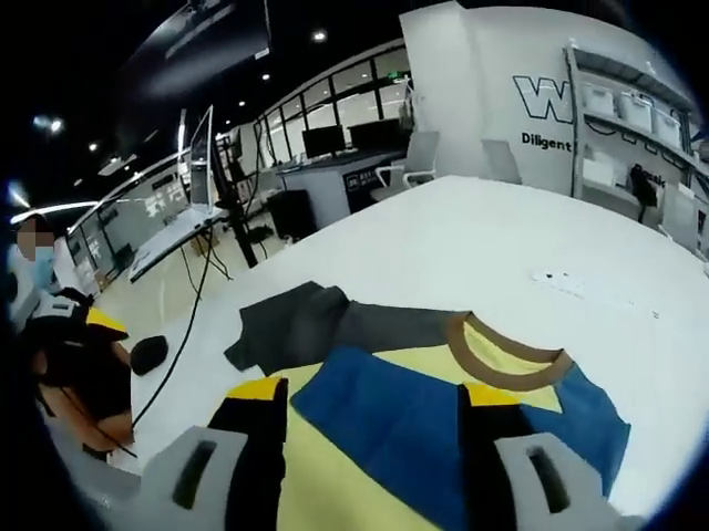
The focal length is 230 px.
[request] does the spot at column 319, row 87 exceed 6 m in distance from the camera
[reply] Nope.
[request] Compare the depth of the spot at column 390, row 434 and the spot at column 342, row 395; which is closer to the camera?
[reply] The spot at column 390, row 434.
[request] I'm checking: the spot at column 411, row 160 further than 3 m from the camera?
[reply] Nope.
[request] How far off is the spot at column 225, row 230 from whoever took this picture? Give it in m. Roughly is fine.
[reply] About 3.7 m.
[request] Estimate how far the spot at column 390, row 434 lies from the spot at column 411, row 160 in the physical scene. Give it in m. Roughly is fine.
[reply] About 2.1 m.
[request] Distance between the spot at column 225, row 230 and the spot at column 342, row 395 please
Give it in m. Roughly is fine.
[reply] About 4.5 m.
[request] Compute the depth of the spot at column 317, row 224 in camera coordinates. Give it in m. Roughly is fine.
[reply] About 2.4 m.
[request] What's the range from the camera to the spot at column 483, row 114? Give it in m. Roughly is fine.
[reply] About 1.7 m.
